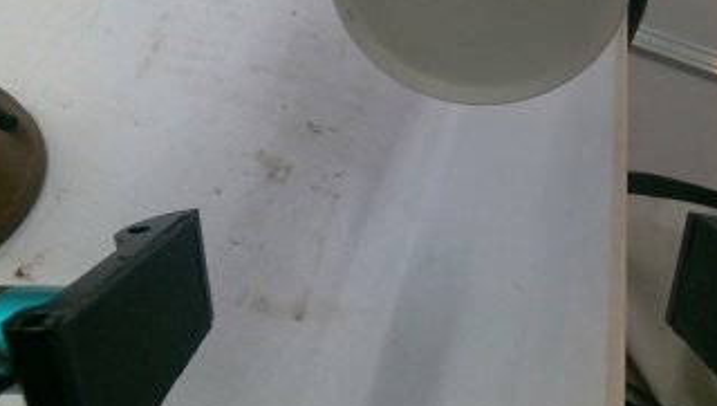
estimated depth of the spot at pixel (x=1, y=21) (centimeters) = 28.0
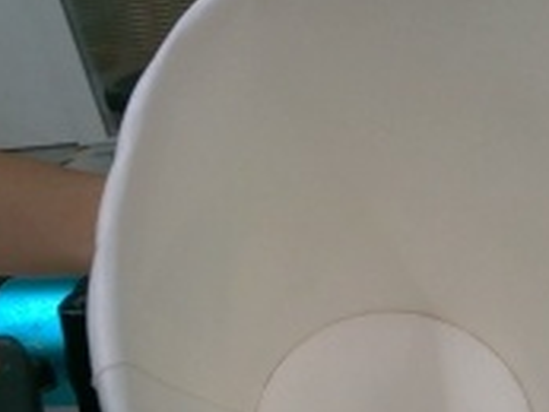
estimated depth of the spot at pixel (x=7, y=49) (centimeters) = 261.5
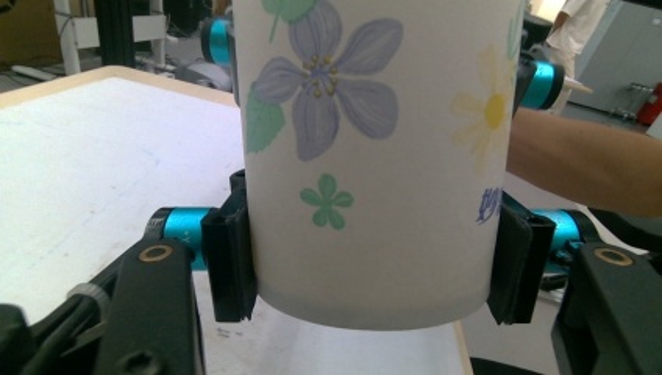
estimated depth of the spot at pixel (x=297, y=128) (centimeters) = 6.7
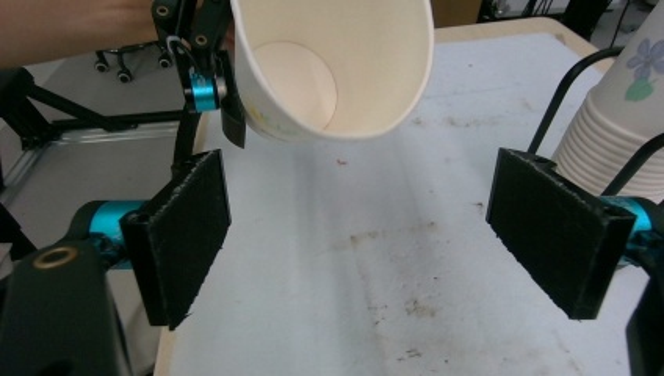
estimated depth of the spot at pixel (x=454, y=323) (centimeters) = 23.6
